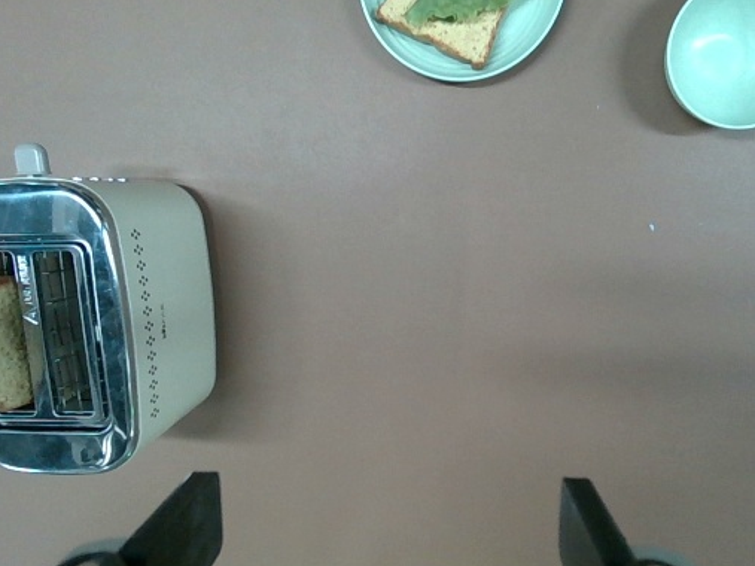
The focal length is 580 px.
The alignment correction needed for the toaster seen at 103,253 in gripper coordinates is 25cm left and 7cm up.
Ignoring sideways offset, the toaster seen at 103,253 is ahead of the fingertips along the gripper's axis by 30cm.
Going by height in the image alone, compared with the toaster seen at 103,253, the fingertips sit lower.
